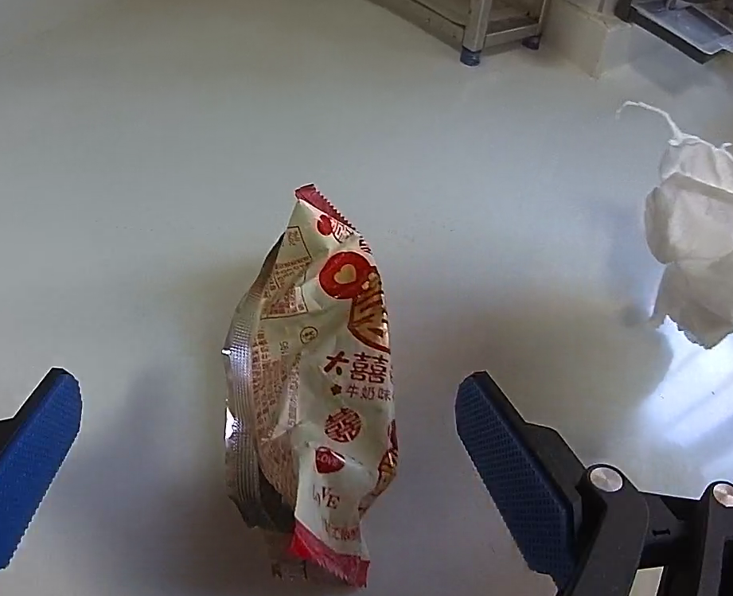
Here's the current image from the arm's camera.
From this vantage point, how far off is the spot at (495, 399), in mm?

106

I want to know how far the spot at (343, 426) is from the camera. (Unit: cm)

11.7

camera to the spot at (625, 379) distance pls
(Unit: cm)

16.6

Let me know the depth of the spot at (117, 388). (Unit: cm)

14.0

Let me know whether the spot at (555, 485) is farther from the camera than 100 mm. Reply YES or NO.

NO.

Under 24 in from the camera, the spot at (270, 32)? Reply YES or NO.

YES.

